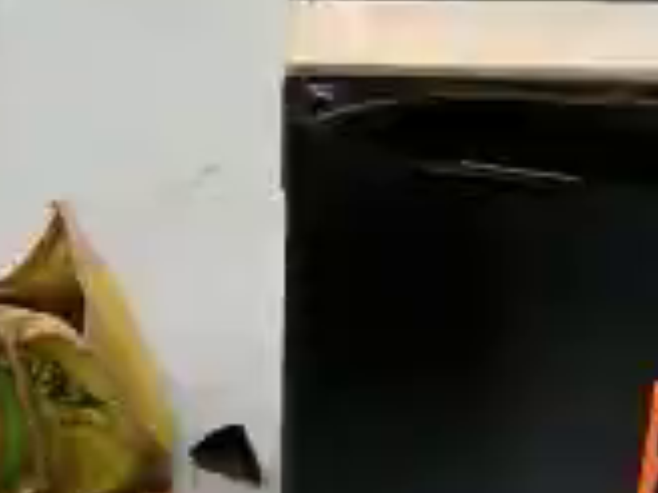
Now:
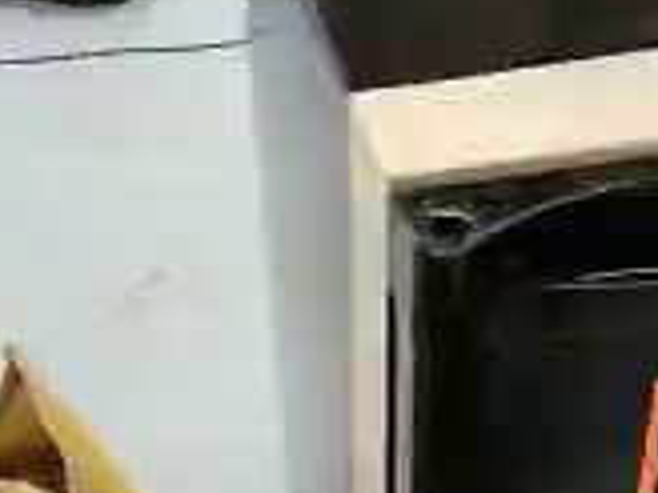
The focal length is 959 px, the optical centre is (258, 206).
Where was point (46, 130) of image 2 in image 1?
[140, 19]
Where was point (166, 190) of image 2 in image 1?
[240, 92]
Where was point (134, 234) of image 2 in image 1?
[202, 128]
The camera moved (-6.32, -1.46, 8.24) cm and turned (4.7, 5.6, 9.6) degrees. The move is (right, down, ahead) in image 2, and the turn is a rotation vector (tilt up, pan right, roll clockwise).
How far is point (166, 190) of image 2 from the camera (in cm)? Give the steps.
In image 1: (240, 92)
Lens distortion: small
Corrected for the turn = (240, 92) rotated by (-4.7, -5.6, -9.6) degrees = (134, 183)
Shift in x = 134 − 166 = -32 px
Pixels from centre = 134 − 258 = -124 px
Depth = (focal length × move right − pixels from centre × move ahead) ÷ shift = (959 × (-6.32) − (-124) × 8.24) ÷ (-32) = (-6060.88 − (-1021.76)) ÷ (-32) = -5039.12 ÷ (-32) = 157.5 cm
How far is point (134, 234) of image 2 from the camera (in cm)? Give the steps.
In image 1: (202, 128)
Lens distortion: small
Corrected for the turn = (202, 128) rotated by (-4.7, -5.6, -9.6) degrees = (102, 225)
Shift in x = 102 − 134 = -32 px
Pixels from centre = 102 − 258 = -156 px
Depth = (focal length × move right − pixels from centre × move ahead) ÷ shift = (959 × (-6.32) − (-156) × 8.24) ÷ (-32) = (-6060.88 − (-1285.44)) ÷ (-32) = -4775.44 ÷ (-32) = 149.2 cm
